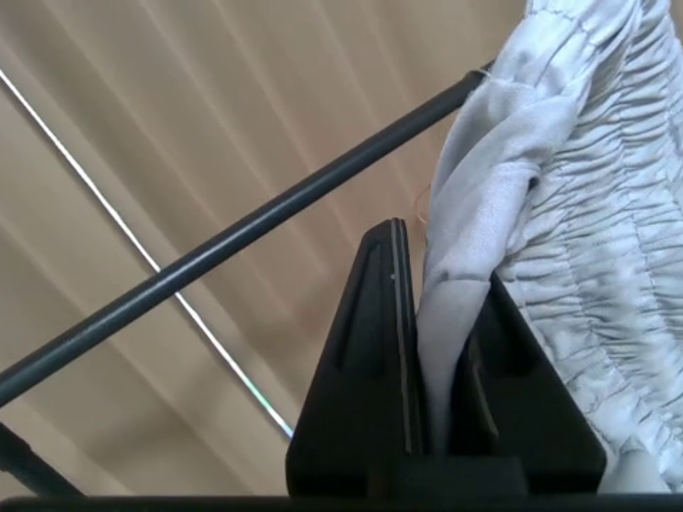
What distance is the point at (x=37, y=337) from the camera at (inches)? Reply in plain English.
The distance between the lens and the point at (x=37, y=337) is 21.2 inches.
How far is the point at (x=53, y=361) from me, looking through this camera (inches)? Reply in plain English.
The point at (x=53, y=361) sits 13.6 inches from the camera.
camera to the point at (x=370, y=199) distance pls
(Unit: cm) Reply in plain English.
The point at (x=370, y=199) sits 67.6 centimeters from the camera.
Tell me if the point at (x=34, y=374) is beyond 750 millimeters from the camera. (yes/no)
No.
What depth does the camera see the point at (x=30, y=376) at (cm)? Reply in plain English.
Along the camera's viewing axis, the point at (x=30, y=376) is 34.2 centimeters out.
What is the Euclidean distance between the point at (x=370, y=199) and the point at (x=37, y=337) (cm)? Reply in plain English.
A string stretched from the point at (x=370, y=199) to the point at (x=37, y=337) would measure 43.9 centimeters.
